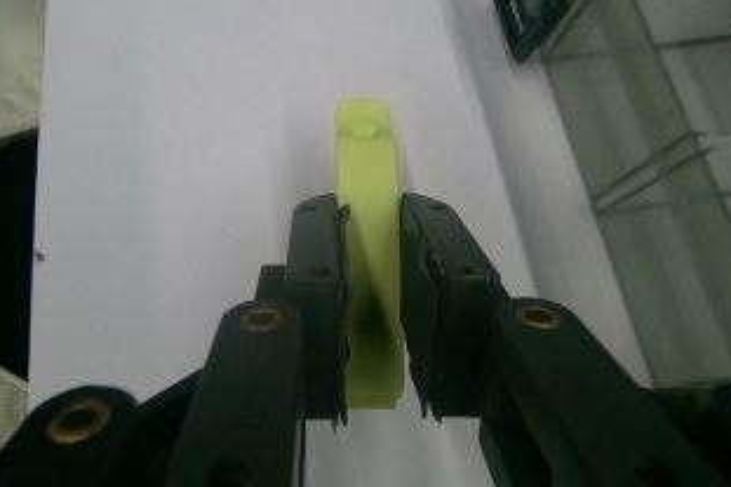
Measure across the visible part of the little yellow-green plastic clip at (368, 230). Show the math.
Real size ≈ 5.7 cm
Edge pixels: (365, 99), (374, 407)
Apparent size = √((374 − 365)² + (407 − 99)²) = 308 px
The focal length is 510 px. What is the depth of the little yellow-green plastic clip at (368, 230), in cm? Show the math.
Distance = focal length × real size ÷ apparent size = 510 × 5.7 ÷ 308 = 9.4 cm
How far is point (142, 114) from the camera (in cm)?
14.7
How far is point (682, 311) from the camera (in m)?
0.109
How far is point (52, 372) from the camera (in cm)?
12.4
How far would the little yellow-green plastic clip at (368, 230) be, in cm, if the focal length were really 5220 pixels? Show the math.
Distance = focal length × real size ÷ apparent size = 5220 × 5.7 ÷ 308 = 96.6 cm
